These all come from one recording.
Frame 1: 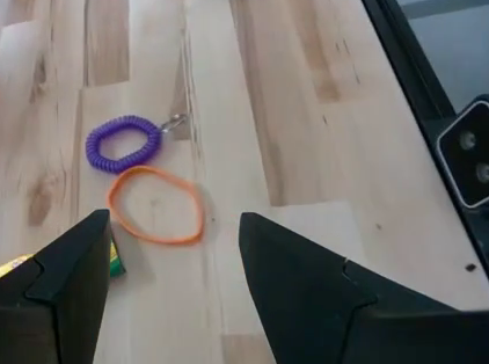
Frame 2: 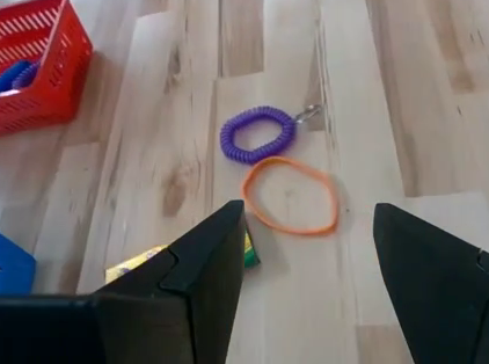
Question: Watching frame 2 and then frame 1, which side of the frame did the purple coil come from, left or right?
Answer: Right

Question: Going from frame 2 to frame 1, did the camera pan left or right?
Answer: Right

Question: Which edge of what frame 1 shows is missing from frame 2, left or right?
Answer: Right

